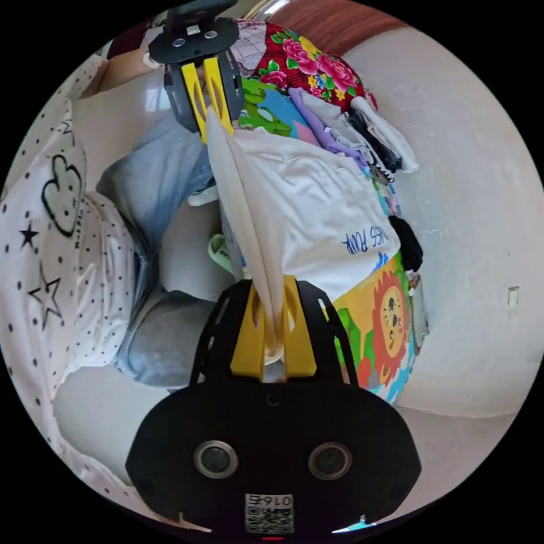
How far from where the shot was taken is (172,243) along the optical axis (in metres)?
0.695

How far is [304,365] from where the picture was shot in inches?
2.38

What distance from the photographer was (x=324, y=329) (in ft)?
0.245

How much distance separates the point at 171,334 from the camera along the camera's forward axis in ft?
0.911

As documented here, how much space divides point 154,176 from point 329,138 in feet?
1.749

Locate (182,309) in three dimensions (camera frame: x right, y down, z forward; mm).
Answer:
(-207, 73, 323)

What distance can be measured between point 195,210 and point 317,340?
0.890 meters

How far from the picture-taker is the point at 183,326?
0.300 metres

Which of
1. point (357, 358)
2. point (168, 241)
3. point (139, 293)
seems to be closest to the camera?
point (139, 293)

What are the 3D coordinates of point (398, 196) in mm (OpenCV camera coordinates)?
(828, -527, 780)

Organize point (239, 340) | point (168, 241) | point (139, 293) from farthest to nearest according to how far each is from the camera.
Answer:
point (168, 241), point (139, 293), point (239, 340)

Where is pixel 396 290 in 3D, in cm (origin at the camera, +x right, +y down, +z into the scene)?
(49.8, 5.5, 52.3)

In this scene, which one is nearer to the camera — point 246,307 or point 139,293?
point 246,307

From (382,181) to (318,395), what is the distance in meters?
1.058

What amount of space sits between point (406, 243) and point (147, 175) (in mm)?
971

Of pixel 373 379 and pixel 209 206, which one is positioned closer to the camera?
pixel 373 379

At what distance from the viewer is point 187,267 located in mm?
723

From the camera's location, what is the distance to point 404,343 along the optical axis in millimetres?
531

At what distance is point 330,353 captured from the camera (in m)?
0.064

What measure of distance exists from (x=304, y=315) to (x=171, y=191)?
1.416 ft

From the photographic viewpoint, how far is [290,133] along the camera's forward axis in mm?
350

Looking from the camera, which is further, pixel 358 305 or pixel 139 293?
pixel 358 305

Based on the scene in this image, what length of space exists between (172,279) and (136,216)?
0.475 m
